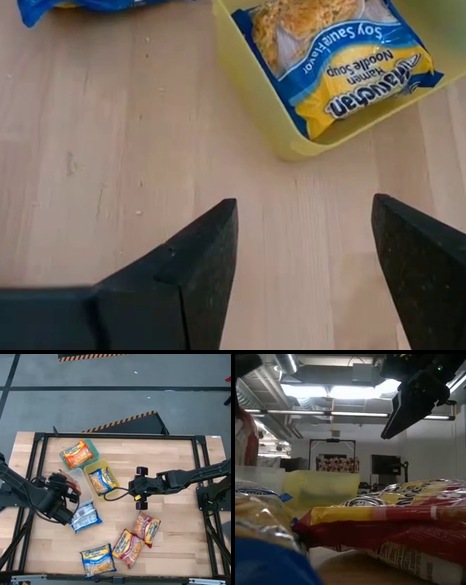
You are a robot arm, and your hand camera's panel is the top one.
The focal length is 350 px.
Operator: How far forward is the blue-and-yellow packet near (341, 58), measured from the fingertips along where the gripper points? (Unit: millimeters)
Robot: 161mm.
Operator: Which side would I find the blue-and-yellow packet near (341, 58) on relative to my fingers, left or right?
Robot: Right.
